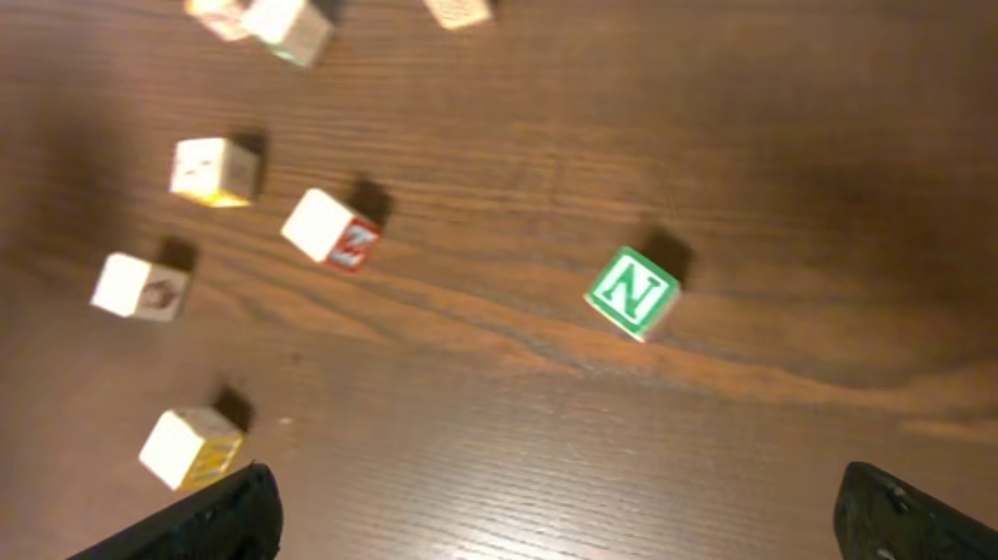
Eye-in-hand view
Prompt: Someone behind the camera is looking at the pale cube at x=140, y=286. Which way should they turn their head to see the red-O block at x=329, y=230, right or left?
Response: right

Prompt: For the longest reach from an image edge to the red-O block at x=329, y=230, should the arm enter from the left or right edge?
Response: right

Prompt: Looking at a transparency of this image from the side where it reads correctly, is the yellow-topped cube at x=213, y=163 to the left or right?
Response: left

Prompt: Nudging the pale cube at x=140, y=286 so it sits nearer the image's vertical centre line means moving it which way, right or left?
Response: right

